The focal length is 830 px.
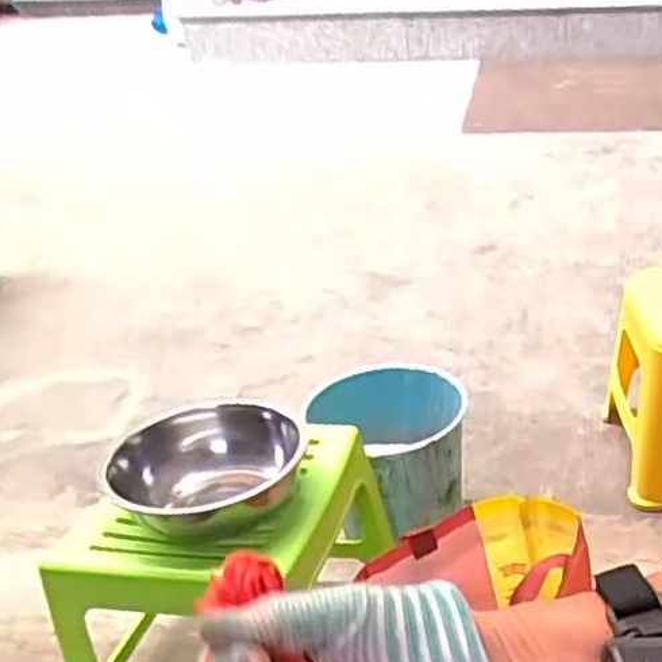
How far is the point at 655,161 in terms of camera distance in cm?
217.0

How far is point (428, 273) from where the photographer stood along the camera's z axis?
1.903m

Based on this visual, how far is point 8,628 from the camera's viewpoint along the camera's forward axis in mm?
1176

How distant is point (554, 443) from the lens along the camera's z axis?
1.317 metres

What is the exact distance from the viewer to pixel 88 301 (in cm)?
194.6

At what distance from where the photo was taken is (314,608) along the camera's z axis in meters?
0.341

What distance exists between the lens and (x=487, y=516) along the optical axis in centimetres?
80.7

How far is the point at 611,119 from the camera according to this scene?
2425mm
